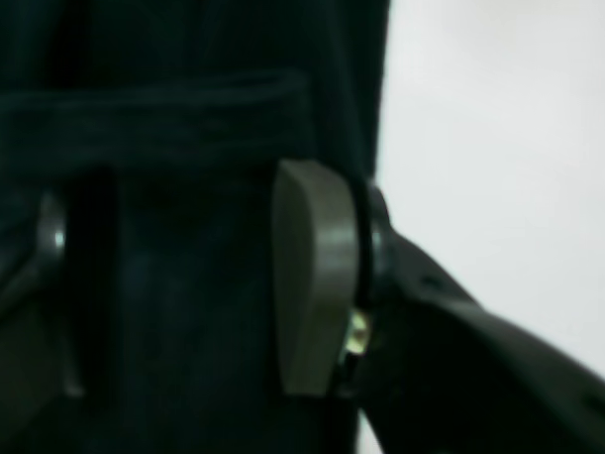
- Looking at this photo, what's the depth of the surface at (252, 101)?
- 0.125 meters.
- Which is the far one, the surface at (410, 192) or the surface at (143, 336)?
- The surface at (410, 192).
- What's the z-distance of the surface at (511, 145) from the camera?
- 0.141 meters.
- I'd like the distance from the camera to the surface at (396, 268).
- 0.092 meters.
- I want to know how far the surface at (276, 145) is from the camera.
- 0.127 meters.
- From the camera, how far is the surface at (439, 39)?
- 0.134 meters.
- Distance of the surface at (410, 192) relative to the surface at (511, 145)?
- 0.026 meters.
